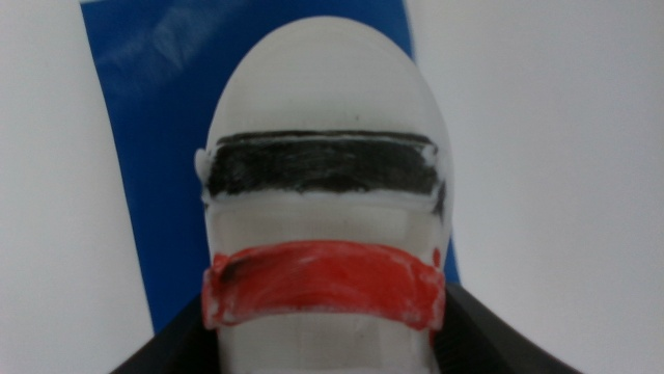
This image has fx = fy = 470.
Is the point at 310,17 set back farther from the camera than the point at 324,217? yes
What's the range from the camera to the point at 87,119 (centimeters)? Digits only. 19.4
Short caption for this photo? White rounded object over a blue sheet
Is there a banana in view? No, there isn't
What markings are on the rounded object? One black band and one red band
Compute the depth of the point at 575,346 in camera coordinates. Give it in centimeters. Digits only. 20.8
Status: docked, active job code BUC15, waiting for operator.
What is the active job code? The active job code is BUC15.
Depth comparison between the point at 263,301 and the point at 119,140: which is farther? point at 119,140
